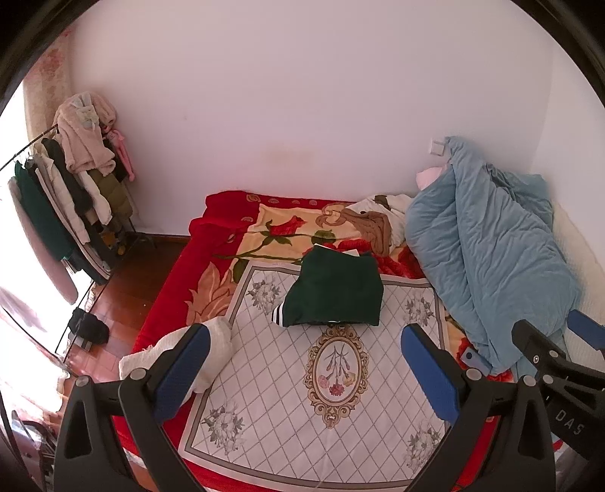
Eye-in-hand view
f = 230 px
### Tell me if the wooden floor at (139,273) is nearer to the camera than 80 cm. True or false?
False.

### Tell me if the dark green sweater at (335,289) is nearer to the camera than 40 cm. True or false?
False.

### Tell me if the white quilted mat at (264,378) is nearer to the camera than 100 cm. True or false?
True.

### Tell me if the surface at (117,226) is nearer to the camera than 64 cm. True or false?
False.

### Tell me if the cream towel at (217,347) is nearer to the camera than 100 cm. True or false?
True.

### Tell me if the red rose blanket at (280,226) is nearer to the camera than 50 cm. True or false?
False.

